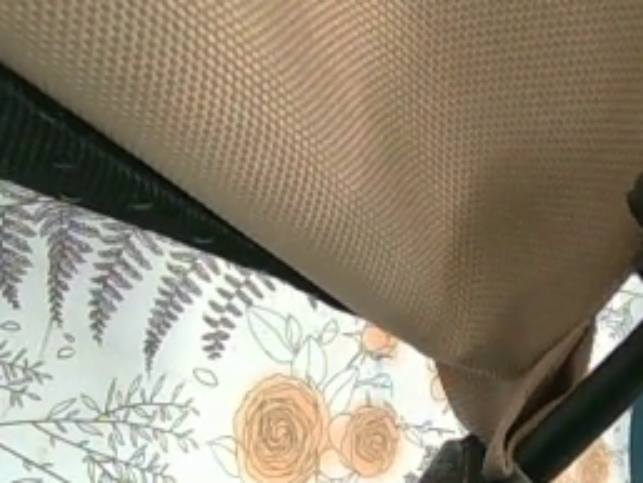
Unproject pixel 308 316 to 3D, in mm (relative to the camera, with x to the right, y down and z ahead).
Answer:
(-4, 27, 345)

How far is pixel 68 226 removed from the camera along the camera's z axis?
29.2 centimetres

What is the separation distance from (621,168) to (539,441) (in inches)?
1.39

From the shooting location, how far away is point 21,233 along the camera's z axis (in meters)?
0.284

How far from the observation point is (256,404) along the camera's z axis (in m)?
0.327

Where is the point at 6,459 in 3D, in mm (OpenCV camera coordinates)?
(-83, 59, 274)

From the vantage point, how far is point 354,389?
0.356m

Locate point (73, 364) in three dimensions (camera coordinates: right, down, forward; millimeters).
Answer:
(-69, 35, 289)

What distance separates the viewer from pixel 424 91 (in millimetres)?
114

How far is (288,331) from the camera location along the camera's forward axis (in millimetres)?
338

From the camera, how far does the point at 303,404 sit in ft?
1.114

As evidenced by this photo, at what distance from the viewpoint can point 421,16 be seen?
0.110 meters

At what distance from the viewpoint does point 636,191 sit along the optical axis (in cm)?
9.4
